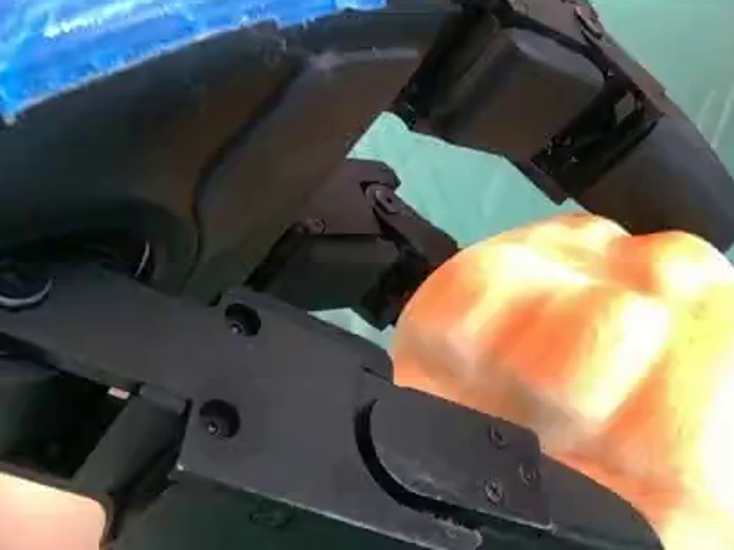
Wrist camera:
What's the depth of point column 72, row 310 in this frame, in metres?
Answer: 0.062
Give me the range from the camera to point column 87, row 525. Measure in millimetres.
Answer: 187
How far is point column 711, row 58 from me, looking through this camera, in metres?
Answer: 0.281
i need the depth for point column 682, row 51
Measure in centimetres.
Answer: 29.2
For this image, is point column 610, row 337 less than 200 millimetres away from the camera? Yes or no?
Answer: Yes.
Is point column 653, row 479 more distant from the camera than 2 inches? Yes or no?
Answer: Yes.
